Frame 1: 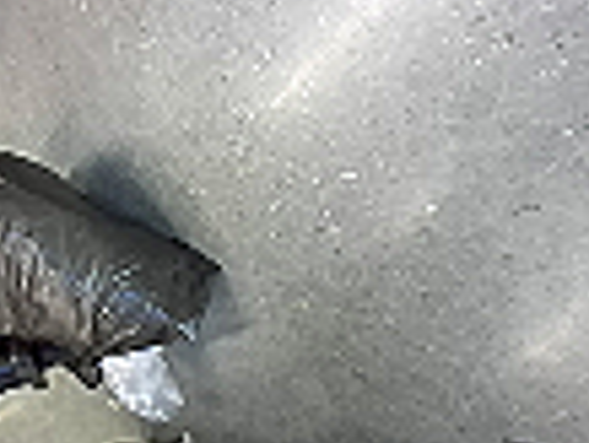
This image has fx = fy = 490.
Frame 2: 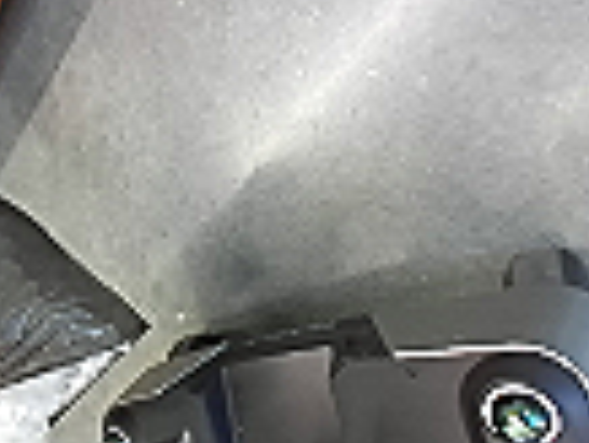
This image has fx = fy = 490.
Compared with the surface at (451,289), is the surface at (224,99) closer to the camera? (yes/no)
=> no
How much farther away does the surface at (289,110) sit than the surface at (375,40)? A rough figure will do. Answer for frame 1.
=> 6cm
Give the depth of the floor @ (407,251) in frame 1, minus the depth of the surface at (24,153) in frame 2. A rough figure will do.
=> -75cm
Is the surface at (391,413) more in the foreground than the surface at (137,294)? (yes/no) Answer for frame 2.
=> yes
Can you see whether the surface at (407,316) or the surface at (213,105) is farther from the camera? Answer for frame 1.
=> the surface at (213,105)
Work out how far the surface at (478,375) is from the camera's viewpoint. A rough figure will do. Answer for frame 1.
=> 39cm
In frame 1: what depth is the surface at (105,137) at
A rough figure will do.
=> 58cm
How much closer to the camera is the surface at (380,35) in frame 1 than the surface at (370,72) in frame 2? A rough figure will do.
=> 34cm
